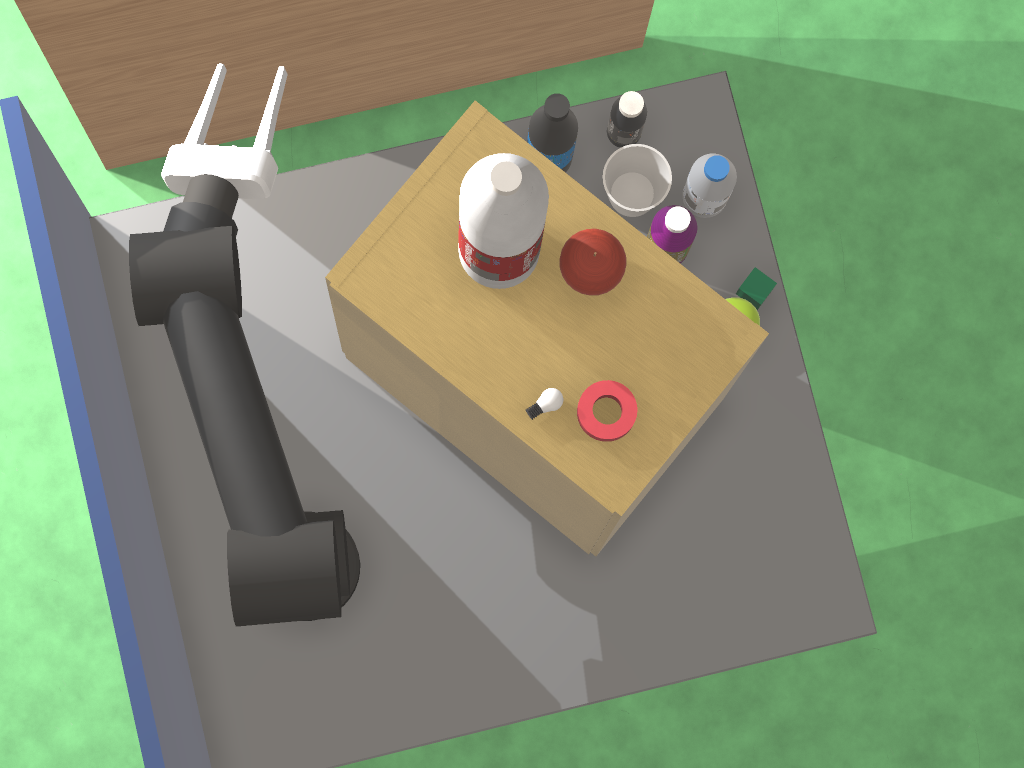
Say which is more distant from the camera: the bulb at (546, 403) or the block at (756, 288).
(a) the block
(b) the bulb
(a) the block
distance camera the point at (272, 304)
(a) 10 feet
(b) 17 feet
(a) 10 feet
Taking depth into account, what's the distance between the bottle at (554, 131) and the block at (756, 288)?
1 foot.
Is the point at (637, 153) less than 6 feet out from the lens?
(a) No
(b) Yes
(a) No
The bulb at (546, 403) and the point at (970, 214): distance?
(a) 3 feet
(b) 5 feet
(b) 5 feet
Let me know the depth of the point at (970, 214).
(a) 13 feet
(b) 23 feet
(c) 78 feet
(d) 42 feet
(a) 13 feet
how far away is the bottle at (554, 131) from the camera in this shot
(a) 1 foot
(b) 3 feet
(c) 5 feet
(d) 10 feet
(d) 10 feet
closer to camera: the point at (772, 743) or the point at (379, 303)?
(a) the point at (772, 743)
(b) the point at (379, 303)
(b) the point at (379, 303)
